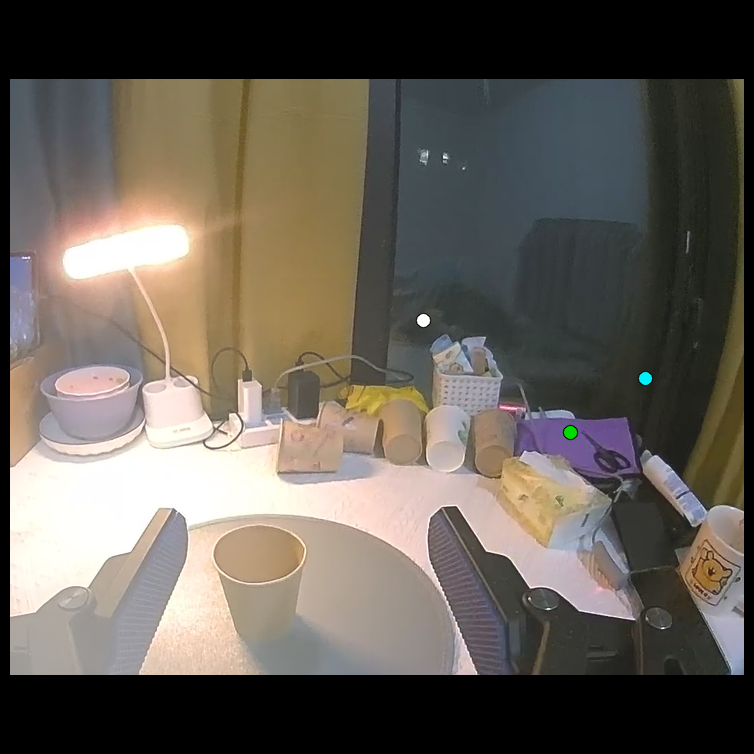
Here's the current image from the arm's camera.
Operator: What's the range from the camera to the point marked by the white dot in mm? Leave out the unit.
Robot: 771
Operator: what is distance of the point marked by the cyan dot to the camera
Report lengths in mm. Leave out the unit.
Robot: 1023
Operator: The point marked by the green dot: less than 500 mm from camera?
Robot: no
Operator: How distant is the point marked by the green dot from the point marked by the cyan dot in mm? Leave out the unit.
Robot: 599
